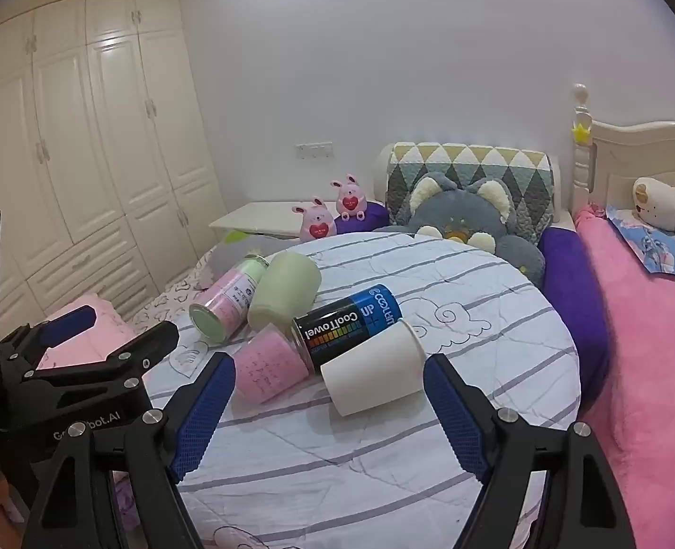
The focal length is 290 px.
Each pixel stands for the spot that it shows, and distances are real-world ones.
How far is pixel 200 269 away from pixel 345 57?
1.377 m

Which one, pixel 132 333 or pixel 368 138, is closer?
pixel 132 333

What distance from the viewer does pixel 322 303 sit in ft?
1.359

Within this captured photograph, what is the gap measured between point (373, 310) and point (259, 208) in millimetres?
1638

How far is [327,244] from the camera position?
57.5 centimetres

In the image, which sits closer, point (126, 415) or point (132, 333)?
point (126, 415)

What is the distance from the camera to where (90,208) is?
1266 mm

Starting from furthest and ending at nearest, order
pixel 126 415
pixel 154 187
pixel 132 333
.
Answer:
pixel 154 187 → pixel 132 333 → pixel 126 415

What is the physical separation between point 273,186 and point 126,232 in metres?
1.023

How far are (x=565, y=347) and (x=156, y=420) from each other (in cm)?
38.0

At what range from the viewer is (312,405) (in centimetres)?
27.0

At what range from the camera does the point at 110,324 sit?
2.665 ft

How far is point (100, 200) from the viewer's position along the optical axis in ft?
4.301

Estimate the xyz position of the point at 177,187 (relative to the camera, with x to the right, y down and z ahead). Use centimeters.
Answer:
(-111.7, -62.0, 177.6)

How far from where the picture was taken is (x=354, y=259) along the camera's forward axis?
0.508 m

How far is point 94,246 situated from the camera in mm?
1329

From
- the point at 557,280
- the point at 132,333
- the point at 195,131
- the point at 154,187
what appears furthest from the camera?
the point at 195,131

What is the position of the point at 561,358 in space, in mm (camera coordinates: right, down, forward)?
(254, 92, 249)

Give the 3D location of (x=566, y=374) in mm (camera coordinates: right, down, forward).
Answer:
(248, 105, 229)

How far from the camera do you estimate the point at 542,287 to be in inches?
26.02

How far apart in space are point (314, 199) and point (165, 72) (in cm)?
174.4

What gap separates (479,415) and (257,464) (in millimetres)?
221

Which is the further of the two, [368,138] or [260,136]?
[260,136]
